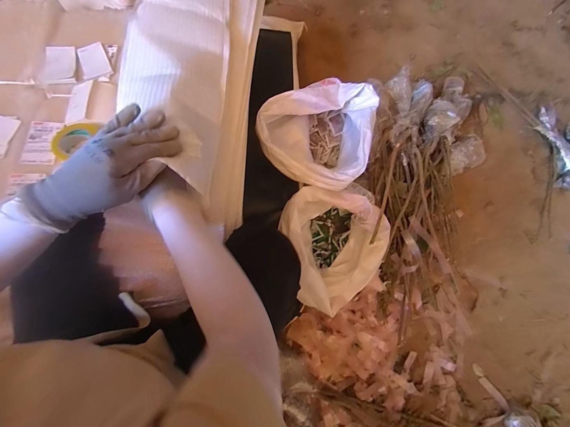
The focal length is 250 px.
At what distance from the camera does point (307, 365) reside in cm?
67.8

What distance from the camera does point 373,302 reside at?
728mm

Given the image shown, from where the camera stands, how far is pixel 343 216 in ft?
2.651

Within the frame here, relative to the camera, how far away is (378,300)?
72.8cm

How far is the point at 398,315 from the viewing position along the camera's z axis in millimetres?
721

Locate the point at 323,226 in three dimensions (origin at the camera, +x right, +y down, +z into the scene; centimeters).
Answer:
(12.1, 4.1, 79.7)

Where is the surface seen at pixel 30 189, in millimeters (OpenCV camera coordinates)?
(-275, -26, 272)

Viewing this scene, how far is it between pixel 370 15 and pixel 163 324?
1450mm

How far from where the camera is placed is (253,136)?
2.810 feet

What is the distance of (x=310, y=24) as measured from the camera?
1116 millimetres

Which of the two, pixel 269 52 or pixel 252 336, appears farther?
pixel 269 52

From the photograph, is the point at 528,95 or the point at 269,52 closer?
the point at 269,52

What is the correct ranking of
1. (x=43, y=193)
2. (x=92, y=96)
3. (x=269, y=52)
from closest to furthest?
(x=43, y=193) < (x=92, y=96) < (x=269, y=52)

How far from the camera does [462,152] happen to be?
0.831 m

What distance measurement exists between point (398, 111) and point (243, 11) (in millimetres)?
524

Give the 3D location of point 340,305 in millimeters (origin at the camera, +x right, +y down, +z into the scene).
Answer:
(144, 238, 653)

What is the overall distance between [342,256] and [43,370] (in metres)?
0.583

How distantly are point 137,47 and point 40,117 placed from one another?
472 millimetres

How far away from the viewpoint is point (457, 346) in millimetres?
742

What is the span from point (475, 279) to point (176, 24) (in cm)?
103.6

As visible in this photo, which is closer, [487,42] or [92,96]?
[92,96]

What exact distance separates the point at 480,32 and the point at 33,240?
5.495 feet

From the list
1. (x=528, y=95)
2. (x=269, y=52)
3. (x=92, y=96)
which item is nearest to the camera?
(x=92, y=96)
